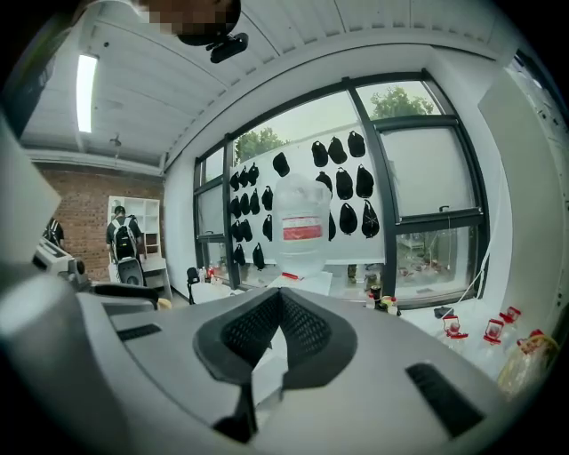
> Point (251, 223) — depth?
152.5cm.
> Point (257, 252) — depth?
145.1cm.
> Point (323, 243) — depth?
61.4cm.
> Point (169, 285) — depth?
187.5cm.
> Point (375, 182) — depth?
90.3cm.
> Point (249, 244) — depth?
154.3cm.
